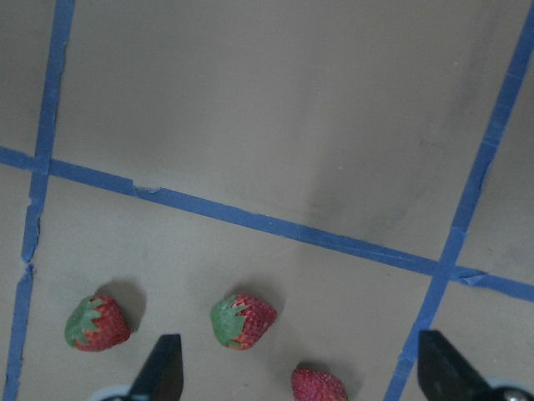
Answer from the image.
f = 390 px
The red strawberry located at (97, 326) is located five inches from the end effector's fingertips.
